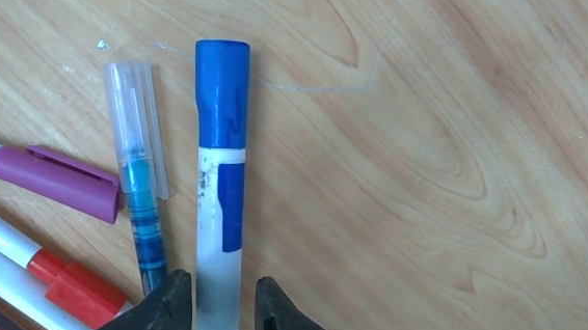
How far is the fingertip position from the blue cap at pixel [220, 55]?
A: 4.6 inches
B: 2.8 inches
B
The purple cap at pixel [44, 171], left of the hand or right of it?
A: left
B: right
A
how far ahead along the gripper direction is the purple cap at pixel [44, 171]
A: 2.3 inches
B: 1.4 inches
C: 0.8 inches
D: 3.7 inches
C
